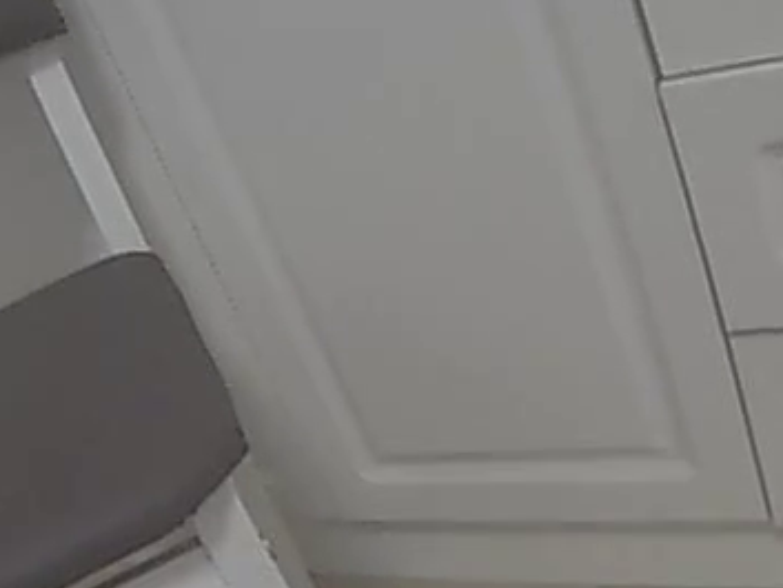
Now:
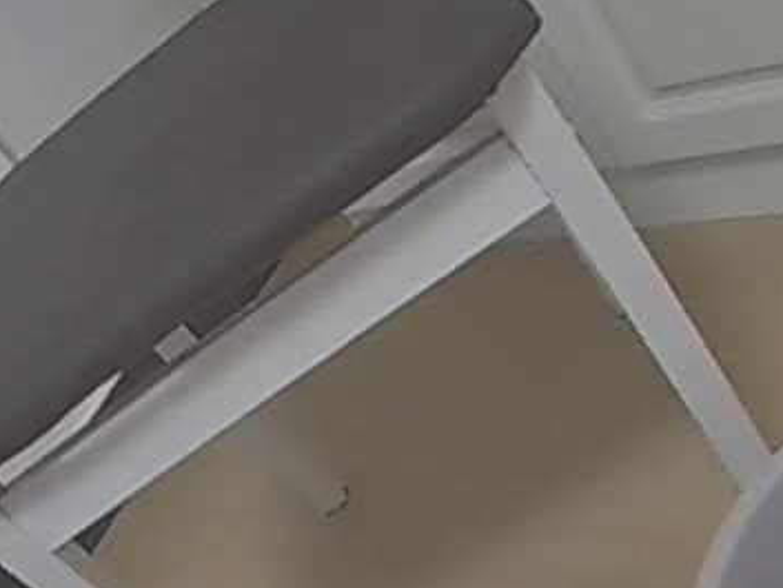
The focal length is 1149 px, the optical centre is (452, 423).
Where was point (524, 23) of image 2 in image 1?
[234, 444]
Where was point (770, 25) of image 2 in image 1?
[489, 418]
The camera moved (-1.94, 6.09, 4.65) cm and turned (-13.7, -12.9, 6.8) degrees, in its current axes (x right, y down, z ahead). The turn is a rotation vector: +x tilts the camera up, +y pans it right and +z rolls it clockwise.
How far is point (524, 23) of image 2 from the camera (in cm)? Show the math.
In image 1: (234, 444)
Lens distortion: too large to triangulate
Depth by eye ≈ 47.3 cm
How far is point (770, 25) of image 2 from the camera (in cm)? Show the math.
In image 1: (489, 418)
Lens distortion: too large to triangulate
Depth by eye ≈ 80.4 cm
